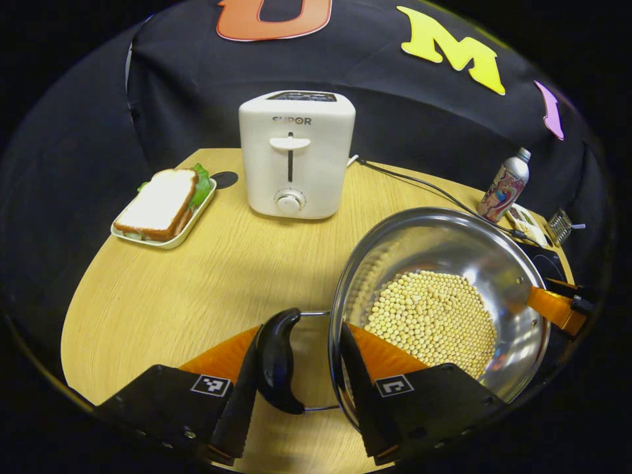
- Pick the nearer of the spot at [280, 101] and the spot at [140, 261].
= spot at [280, 101]
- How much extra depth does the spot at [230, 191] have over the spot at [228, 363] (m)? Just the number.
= 0.205
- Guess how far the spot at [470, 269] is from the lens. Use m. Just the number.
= 0.200
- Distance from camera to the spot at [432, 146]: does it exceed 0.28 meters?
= Yes
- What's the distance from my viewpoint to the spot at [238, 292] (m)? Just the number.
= 0.182
